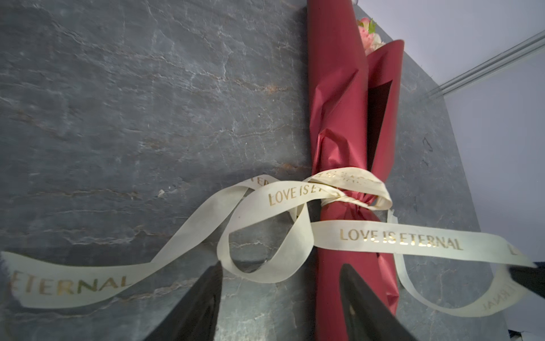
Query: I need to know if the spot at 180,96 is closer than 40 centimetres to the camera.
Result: Yes
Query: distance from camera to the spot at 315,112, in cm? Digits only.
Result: 24.3
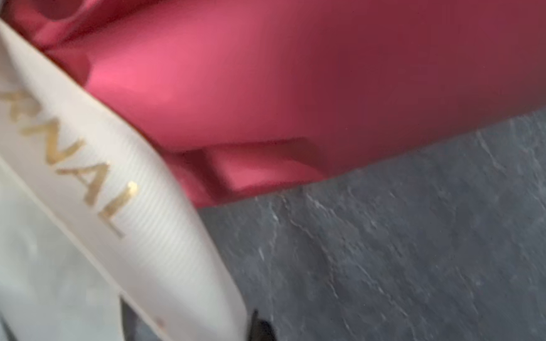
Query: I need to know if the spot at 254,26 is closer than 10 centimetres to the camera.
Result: Yes
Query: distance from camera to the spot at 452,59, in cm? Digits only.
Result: 9.1
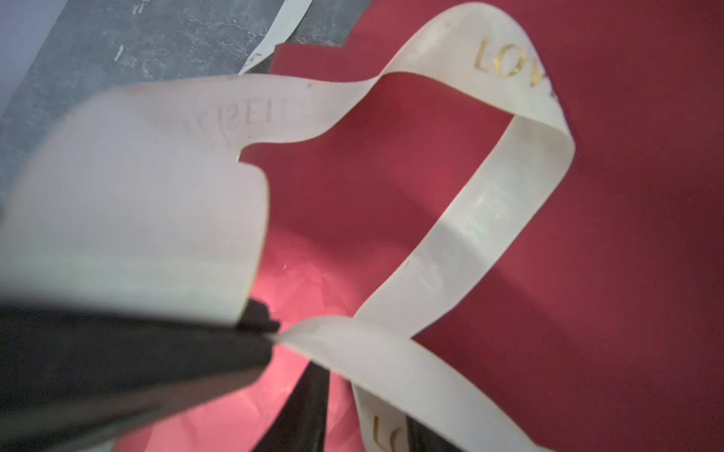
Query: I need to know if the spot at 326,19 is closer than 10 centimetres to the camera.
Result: No
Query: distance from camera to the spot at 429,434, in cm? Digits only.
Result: 6.0
